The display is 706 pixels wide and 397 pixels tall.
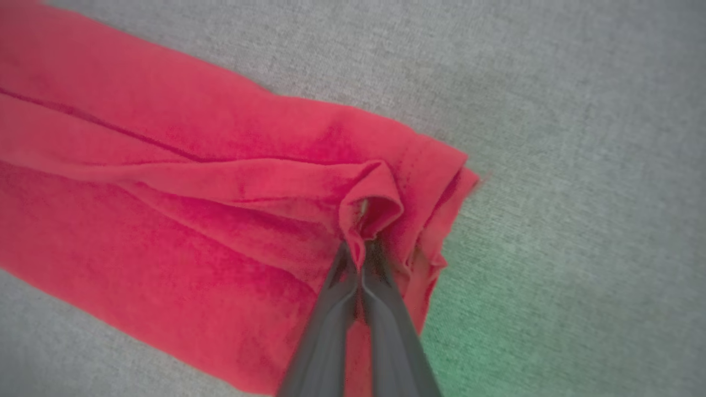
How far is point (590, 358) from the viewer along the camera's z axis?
0.340 ft

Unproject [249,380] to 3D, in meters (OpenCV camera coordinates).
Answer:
(-0.040, 0.071, 0.104)

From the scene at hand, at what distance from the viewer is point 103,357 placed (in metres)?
0.120

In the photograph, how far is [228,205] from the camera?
0.107m

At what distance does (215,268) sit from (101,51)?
0.341 ft

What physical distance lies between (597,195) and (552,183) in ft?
0.063

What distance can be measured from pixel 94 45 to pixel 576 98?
207 millimetres

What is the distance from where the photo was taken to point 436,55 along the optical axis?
118 millimetres

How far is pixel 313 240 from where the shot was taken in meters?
0.103

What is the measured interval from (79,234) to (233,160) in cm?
7.6

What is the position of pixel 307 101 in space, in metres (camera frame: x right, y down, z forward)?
(-0.017, -0.037, 0.104)

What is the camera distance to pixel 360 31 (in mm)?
121

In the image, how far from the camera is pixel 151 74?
0.107 metres

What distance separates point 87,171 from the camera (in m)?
0.109

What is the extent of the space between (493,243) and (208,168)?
11.7cm

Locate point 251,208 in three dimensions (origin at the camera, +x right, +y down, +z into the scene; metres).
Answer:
(-0.038, 0.004, 0.104)

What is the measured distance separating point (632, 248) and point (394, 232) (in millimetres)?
101

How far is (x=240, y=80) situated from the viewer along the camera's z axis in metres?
0.108
